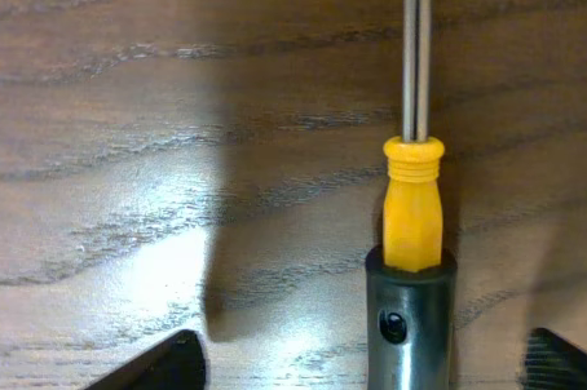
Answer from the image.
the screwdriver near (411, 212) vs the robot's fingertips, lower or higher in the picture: higher
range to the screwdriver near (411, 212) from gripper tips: 4.1 centimeters
